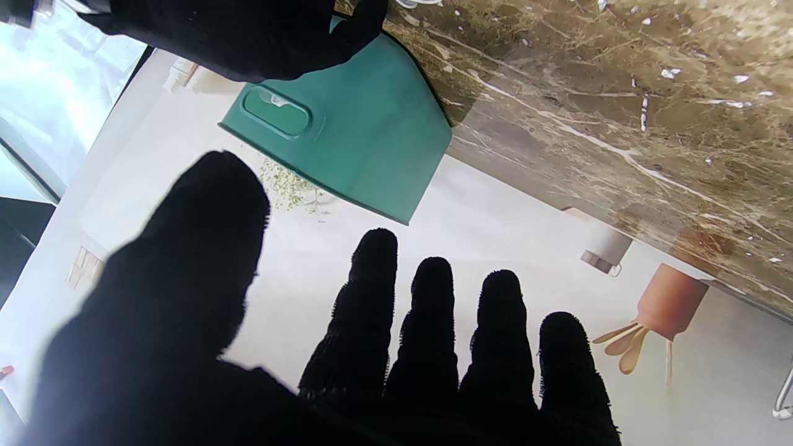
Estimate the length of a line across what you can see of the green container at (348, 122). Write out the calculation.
True span ≈ 14.4 cm
Opposite edges: (309, 180), (395, 41)
Span in the image = sqrt((395 - 309)^2 + (180 - 41)^2) = 163 px
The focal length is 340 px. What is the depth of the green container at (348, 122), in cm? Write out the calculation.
Depth = focal length * true span / span in the image = 340 * 14.4 / 163 = 30.0 cm
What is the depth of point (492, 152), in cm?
46.5
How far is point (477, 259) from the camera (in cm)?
61.9
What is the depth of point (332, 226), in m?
0.719
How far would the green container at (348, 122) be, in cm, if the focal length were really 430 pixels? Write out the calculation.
Depth = focal length * true span / span in the image = 430 * 14.4 / 163 = 38.0 cm
